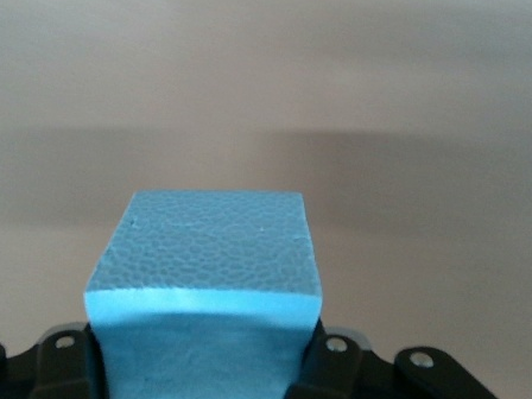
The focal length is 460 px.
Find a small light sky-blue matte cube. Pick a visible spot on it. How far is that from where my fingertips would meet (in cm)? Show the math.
Where the fingertips would meet: pixel (212, 320), depth ≈ 16.4 cm
Small light sky-blue matte cube: pixel (204, 292), depth ≈ 12.4 cm
Ahead = object depth - fingertip depth = 12.4 - 16.4 = -4.0 cm
Right of the fingertips ≈ 0.1 cm
Down from the fingertips ≈ -2.3 cm
Distance = sqrt(ahead^2 + right^2 + down^2) = sqrt((-4.0)^2 + 0.1^2 + (-2.3)^2) = 4.6 cm
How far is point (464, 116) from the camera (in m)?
0.28
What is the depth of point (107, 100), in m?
0.29
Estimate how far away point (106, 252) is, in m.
0.14
